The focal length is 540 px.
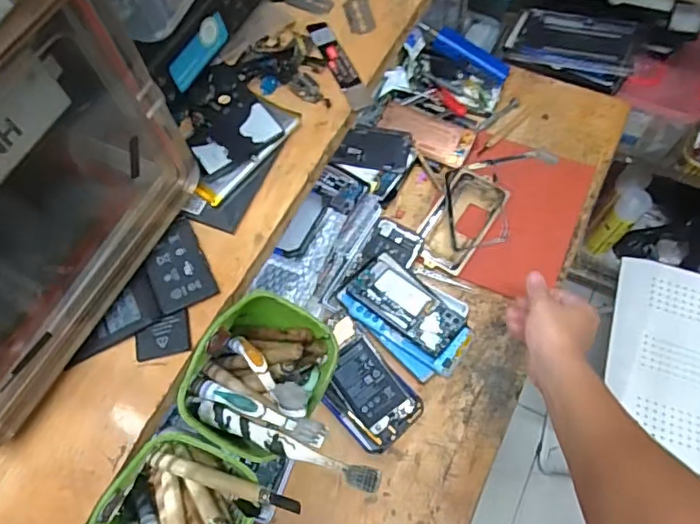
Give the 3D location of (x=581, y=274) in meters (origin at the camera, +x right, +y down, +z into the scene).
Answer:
(0.571, 0.031, 1.336)

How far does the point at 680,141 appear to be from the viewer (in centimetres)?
94.4

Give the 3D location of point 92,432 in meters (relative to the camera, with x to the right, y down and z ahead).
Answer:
(-0.153, 0.102, 0.322)

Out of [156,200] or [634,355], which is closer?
[156,200]

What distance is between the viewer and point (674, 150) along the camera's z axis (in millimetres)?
959

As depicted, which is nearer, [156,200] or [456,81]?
[156,200]

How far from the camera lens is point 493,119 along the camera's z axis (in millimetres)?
852

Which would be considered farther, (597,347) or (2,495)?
(597,347)

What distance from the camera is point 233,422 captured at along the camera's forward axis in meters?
0.382

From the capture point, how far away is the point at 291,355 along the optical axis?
0.379 metres

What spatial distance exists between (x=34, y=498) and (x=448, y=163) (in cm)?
67.4

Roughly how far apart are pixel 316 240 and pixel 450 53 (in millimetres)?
404

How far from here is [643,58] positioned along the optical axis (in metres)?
0.883

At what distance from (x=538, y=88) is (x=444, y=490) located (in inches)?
24.61

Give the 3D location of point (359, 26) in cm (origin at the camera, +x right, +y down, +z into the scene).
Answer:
(0.8, -19.1, 43.8)

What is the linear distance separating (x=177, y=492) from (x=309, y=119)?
0.281 m

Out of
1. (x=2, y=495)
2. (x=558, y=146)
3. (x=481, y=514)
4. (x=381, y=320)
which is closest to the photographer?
(x=2, y=495)

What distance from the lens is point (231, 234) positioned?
36.8 centimetres

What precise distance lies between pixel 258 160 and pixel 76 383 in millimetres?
185

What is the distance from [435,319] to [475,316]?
0.074 meters

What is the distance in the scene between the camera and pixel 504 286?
76.3 cm

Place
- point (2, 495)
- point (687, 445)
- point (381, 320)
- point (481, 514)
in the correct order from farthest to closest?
point (481, 514) → point (687, 445) → point (381, 320) → point (2, 495)

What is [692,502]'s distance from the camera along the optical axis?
14.12 inches
